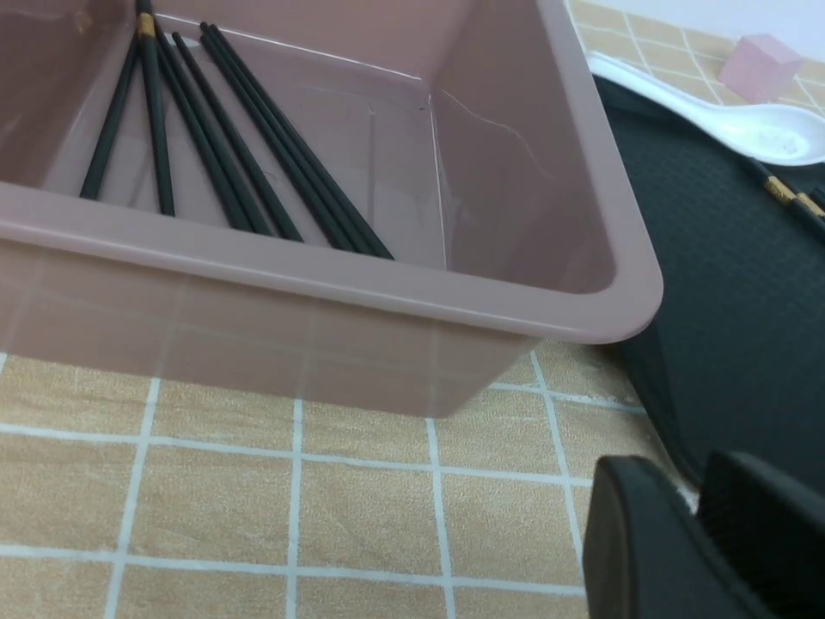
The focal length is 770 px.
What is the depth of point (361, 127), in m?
0.40
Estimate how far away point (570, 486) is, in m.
0.28
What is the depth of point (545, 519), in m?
0.27
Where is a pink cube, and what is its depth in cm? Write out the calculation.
Location: (760, 70)
Endpoints: (741, 96), (779, 41)
Size in the image = √((779 − 741)² + (96 − 41)²) = 67 px
Physical size ≈ 4.8 cm
Depth = focal length × physical size / size in the image = 770 × 4.8 / 67 = 55.2 cm
